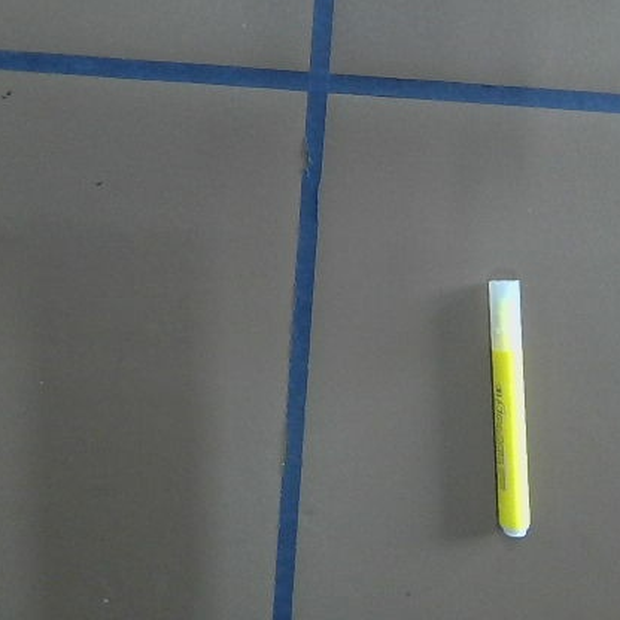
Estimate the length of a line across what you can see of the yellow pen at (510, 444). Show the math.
True size ≈ 13.4 cm
Edge pixels: (503, 280), (515, 537)
Size in the image = √((515 − 503)² + (537 − 280)²) = 257 px
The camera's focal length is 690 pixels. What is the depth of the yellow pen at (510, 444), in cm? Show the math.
Distance from the camera = focal length × true size / size in the image = 690 × 13.4 / 257 = 36.0 cm
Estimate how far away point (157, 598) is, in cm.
36.3
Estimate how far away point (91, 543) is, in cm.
36.2
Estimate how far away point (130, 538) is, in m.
0.362
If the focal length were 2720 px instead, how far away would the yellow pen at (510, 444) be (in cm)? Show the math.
Distance from the camera = focal length × true size / size in the image = 2720 × 13.4 / 257 = 141.8 cm
